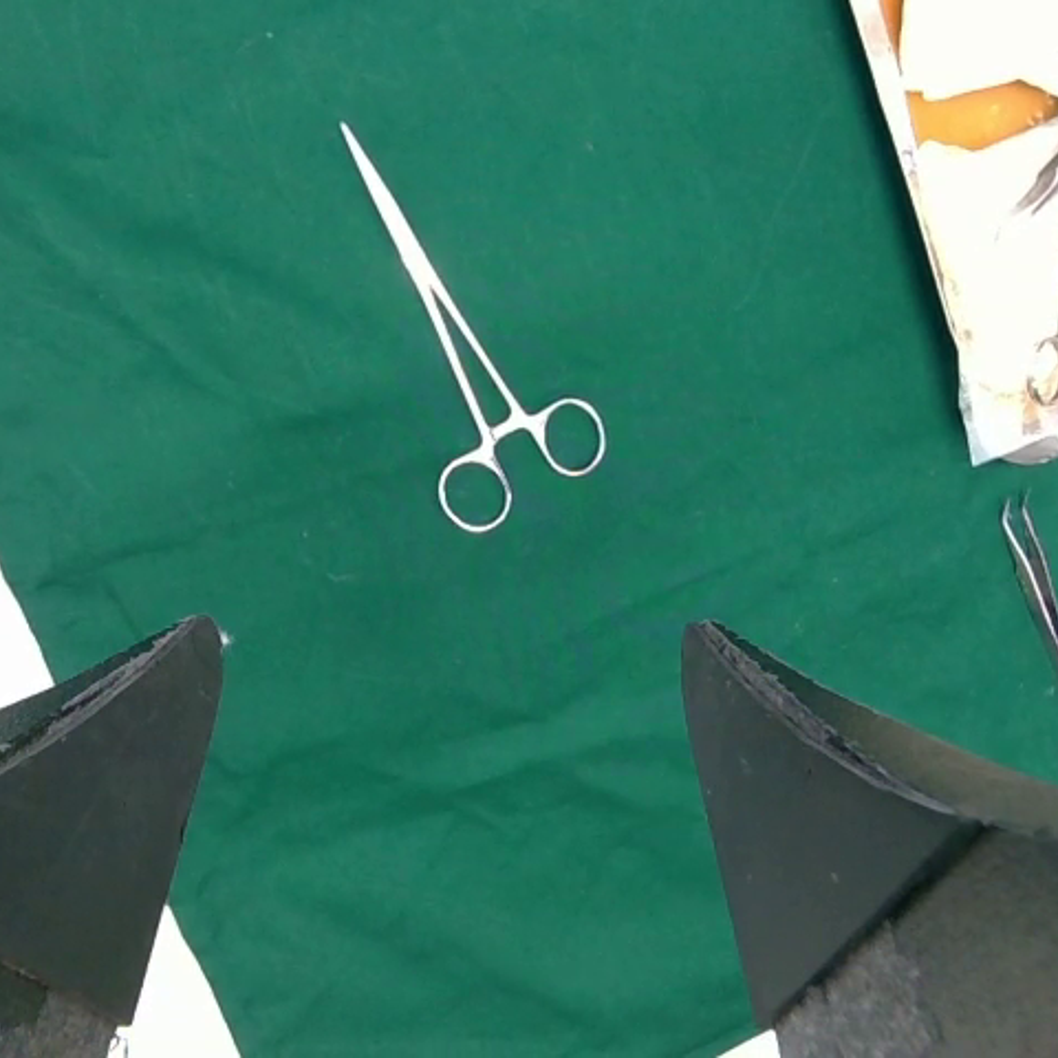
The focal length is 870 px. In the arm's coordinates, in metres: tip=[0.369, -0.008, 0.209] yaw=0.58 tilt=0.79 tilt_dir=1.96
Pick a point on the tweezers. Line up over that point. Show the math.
Tweezers: pixel (1032, 571)
Spot straight below the gripper: (384, 526)
Error right in the picture ≈ 0.296 m
Error up in the picture ≈ -0.025 m
Picture right, in the arm's axes = (cos(yaw), sin(yaw)) = (cos(0.58), sin(0.58)) = (0.836, 0.548)
Picture up, in the arm's axes = (-sin(yaw), cos(yaw)) = (-0.548, 0.836)
Move = error right * picture right + error up * picture up = 0.296 * (0.836, 0.548) + (-0.025) * (-0.548, 0.836) = (0.261, 0.141) m
Target = tip + move = (0.369, -0.008) + (0.261, 0.141) = (0.630, 0.133) m
Length of the move = sqrt(0.261^2 + 0.141^2) = 0.297 m
Lined up before the move (within 0.02 m)? 0.297 >= 0.02, so no
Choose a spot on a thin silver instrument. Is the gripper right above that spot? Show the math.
Thin silver instrument: pixel (430, 287)
Spot straight below the gripper: (384, 526)
Error right in the picture ≈ 0.018 m
Error up in the picture ≈ 0.090 m
Picture right, in the arm's axes = (cos(yaw), sin(yaw)) = (cos(0.58), sin(0.58)) = (0.836, 0.548)
Picture up, in the arm's axes = (-sin(yaw), cos(yaw)) = (-0.548, 0.836)
Move = error right * picture right + error up * picture up = 0.018 * (0.836, 0.548) + 0.090 * (-0.548, 0.836) = (-0.034, 0.085) m
Target = tip + move = (0.369, -0.008) + (-0.034, 0.085) = (0.335, 0.077) m
Length of the move = sqrt((-0.034)^2 + 0.085^2) = 0.092 m
Lined up (within 0.02 m)? 0.092 >= 0.02, so no
